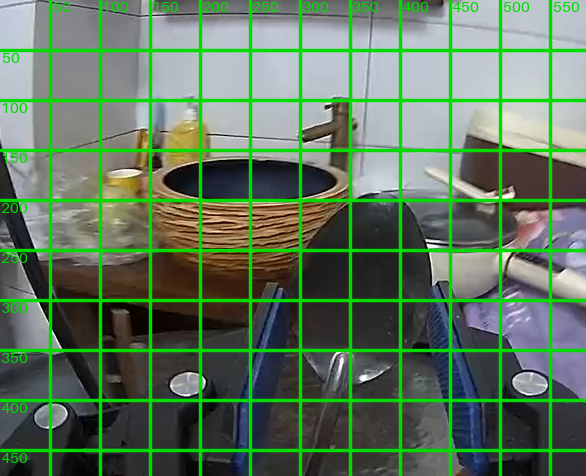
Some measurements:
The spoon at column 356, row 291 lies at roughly 12.3 cm from the camera.
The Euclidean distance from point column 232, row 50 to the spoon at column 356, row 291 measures 105.7 cm.
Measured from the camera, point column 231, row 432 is 7.6 cm away.
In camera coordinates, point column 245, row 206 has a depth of 72.4 cm.
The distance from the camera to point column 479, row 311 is 69.8 cm.
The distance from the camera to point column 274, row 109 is 109.0 cm.
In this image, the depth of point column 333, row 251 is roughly 12.5 cm.
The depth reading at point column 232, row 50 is 106.2 cm.
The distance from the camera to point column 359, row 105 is 104.8 cm.
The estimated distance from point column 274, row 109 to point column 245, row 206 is 44.6 cm.
